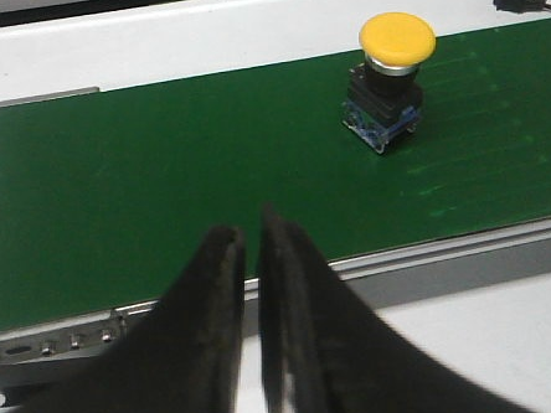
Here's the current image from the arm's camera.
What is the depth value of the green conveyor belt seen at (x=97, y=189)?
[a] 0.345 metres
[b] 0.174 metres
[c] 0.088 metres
a
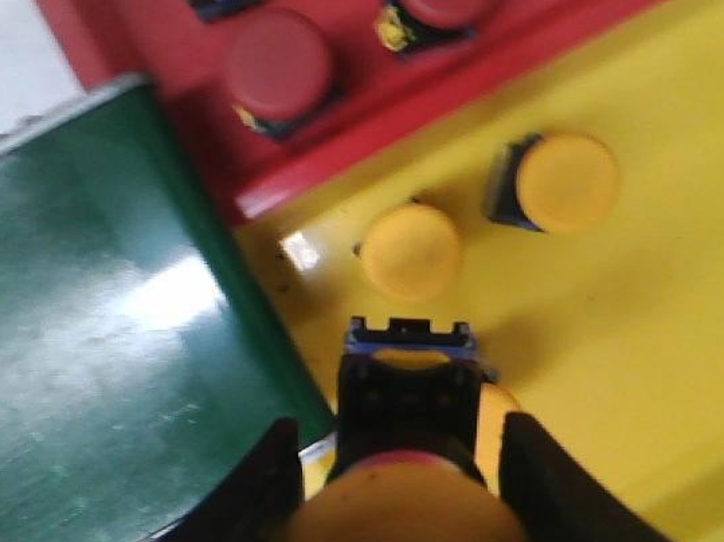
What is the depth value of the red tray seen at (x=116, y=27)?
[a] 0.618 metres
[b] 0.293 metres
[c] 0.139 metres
b
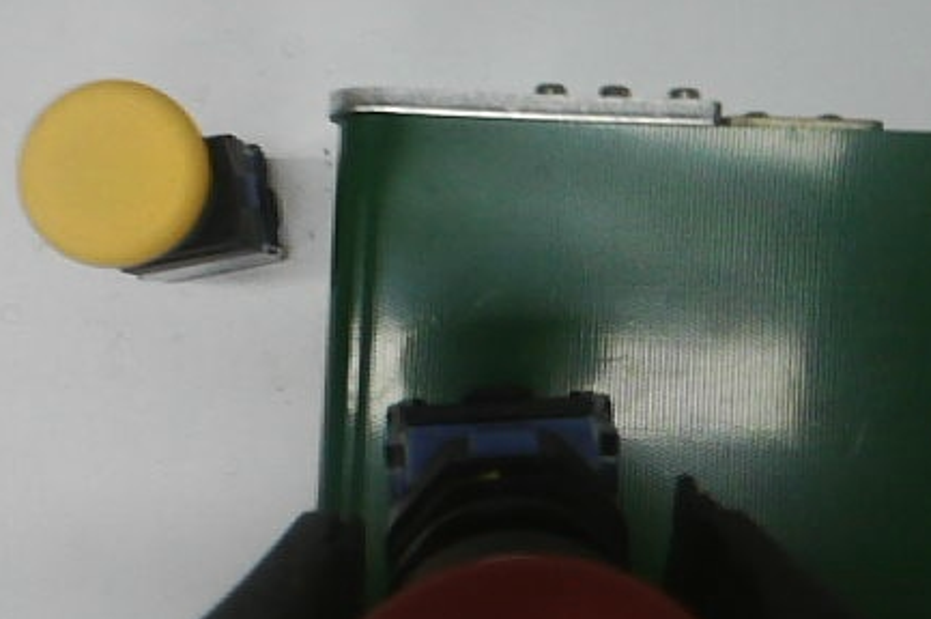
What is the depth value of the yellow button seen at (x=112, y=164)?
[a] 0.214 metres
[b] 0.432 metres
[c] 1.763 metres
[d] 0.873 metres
a
